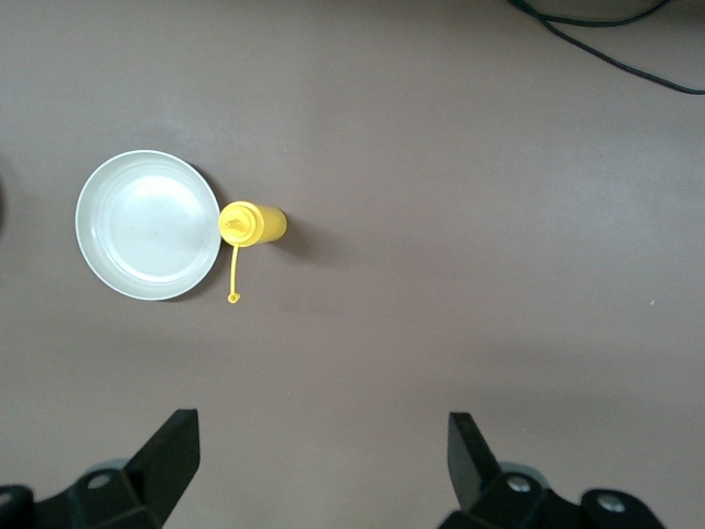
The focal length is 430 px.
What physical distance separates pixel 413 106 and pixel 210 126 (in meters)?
0.270

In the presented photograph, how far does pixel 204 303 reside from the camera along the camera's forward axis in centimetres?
59.4

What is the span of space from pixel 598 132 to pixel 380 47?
0.304 metres

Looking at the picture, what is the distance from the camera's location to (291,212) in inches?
22.60

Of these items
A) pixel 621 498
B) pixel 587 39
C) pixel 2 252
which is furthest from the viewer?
pixel 2 252

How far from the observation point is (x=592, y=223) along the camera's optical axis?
1.837 ft

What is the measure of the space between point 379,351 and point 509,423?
0.209 metres

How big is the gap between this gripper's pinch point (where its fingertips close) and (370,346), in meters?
0.429

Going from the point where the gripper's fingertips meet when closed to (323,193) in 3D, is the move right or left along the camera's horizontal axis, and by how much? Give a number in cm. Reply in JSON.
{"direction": "left", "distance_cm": 3.2}

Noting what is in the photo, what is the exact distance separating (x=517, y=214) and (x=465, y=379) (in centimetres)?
23.5

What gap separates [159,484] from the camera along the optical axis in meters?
0.120

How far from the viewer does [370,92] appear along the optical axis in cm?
55.5

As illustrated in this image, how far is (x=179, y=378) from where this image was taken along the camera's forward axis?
60.7cm

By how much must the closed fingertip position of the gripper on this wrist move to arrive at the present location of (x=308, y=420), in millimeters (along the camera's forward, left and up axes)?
(440, 55, -159)

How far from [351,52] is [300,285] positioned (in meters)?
0.315

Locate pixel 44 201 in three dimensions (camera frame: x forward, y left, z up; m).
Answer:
(0.589, 0.433, 0.091)

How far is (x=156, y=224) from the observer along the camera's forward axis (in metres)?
0.579

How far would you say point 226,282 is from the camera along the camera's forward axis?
589 mm

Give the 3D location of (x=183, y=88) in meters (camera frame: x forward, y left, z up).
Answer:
(0.565, 0.229, 0.237)

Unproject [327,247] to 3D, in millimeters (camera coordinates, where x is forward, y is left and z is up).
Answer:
(577, 37, 25)

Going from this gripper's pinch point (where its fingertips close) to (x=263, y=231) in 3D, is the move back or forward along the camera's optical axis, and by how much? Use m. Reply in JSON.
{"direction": "forward", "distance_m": 0.303}

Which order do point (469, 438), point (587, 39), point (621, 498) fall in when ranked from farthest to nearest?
point (587, 39) → point (469, 438) → point (621, 498)

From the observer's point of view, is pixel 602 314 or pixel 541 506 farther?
pixel 602 314

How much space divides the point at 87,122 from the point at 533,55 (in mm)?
599

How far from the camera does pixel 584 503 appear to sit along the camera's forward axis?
97 mm

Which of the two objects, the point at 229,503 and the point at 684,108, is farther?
the point at 229,503

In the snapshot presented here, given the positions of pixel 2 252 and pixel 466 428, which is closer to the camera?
pixel 466 428
